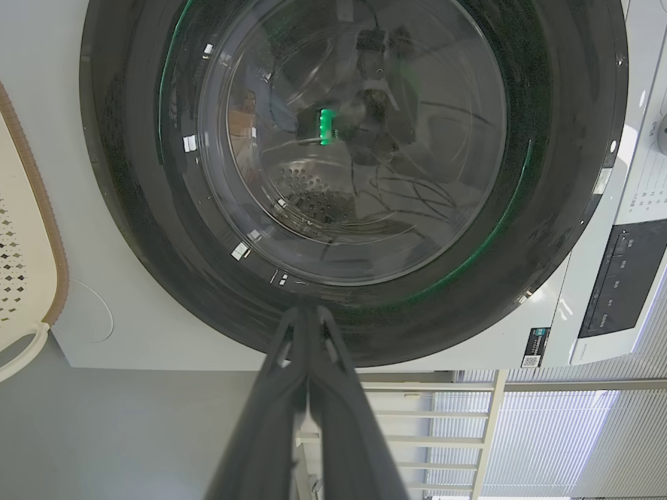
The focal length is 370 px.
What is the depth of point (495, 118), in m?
0.314
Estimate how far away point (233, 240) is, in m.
0.381
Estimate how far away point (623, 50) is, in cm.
24.7
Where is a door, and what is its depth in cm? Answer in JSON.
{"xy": [574, 217], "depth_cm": 30.9}
